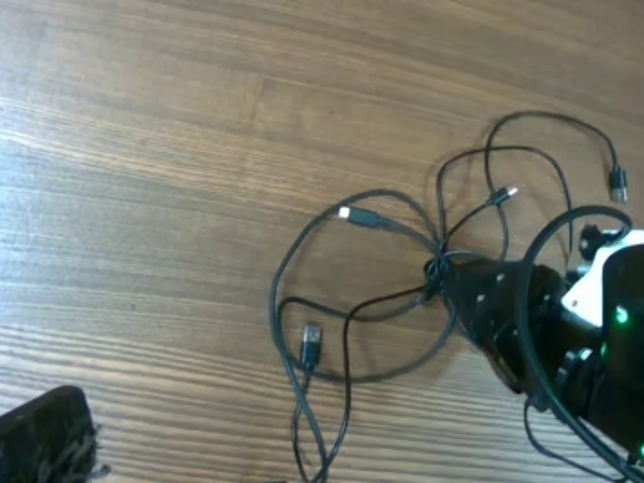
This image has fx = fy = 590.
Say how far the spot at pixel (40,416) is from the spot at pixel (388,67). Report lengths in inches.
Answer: 18.1 inches
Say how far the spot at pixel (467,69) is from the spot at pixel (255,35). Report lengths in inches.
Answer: 7.5 inches
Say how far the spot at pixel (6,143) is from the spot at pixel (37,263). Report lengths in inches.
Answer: 3.5 inches
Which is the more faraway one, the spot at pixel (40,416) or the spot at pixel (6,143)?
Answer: the spot at pixel (6,143)
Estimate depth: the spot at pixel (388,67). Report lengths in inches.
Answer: 19.8 inches
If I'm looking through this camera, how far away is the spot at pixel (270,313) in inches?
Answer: 18.1 inches
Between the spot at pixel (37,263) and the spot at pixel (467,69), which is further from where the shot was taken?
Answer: the spot at pixel (467,69)
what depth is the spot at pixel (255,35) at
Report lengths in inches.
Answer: 19.0 inches
